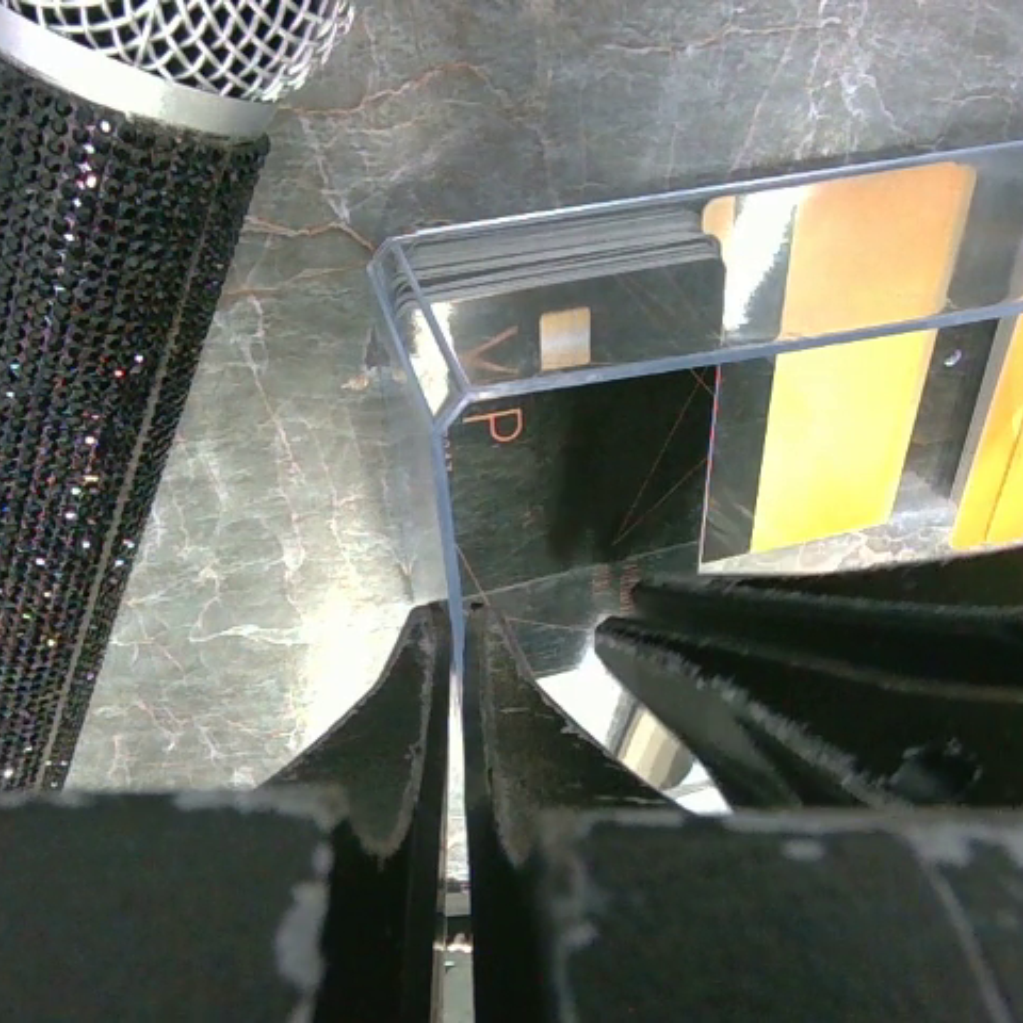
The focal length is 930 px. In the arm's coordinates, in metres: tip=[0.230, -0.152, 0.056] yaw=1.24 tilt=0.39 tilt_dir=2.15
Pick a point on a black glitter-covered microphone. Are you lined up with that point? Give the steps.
Black glitter-covered microphone: pixel (109, 94)
Going straight down, the gripper lands at: (401, 471)
Gap right in the picture ≈ -0.037 m
Gap up in the picture ≈ 0.080 m
Picture right, in the arm's axes = (cos(yaw), sin(yaw)) = (cos(1.24), sin(1.24)) = (0.325, 0.946)
Picture up, in the arm's axes = (-sin(yaw), cos(yaw)) = (-0.946, 0.325)
Move = gap right × picture right + gap up × picture up = -0.037 × (0.325, 0.946) + 0.080 × (-0.946, 0.325) = (-0.088, -0.009) m
Goal = tip + move = (0.230, -0.152) + (-0.088, -0.009) = (0.142, -0.161) m
Length of the move = √((-0.088)² + (-0.009)²) = 0.088 m
Lined up (within 0.02 m)? 0.088 ≥ 0.02, so no
